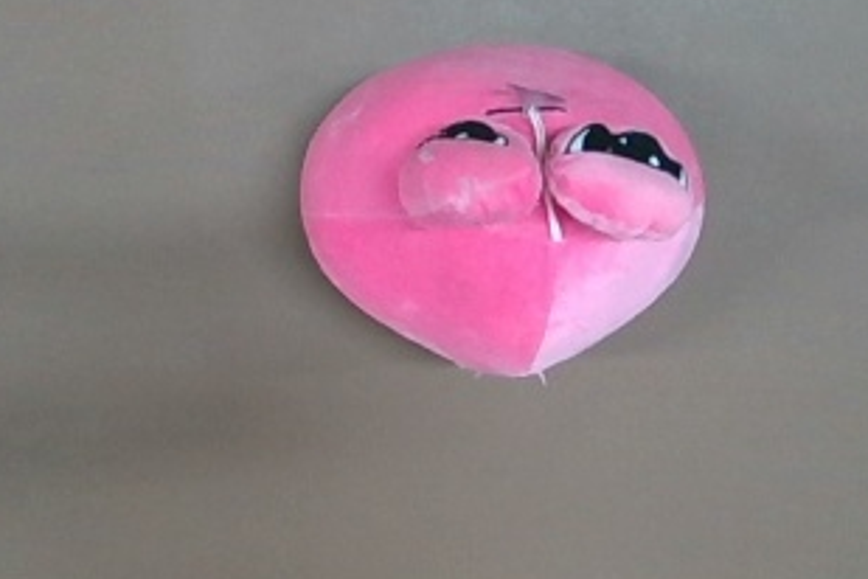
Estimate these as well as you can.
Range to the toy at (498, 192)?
The distance between the lens and the toy at (498, 192) is 38.8 centimeters.

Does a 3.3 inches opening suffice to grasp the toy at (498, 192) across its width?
nope

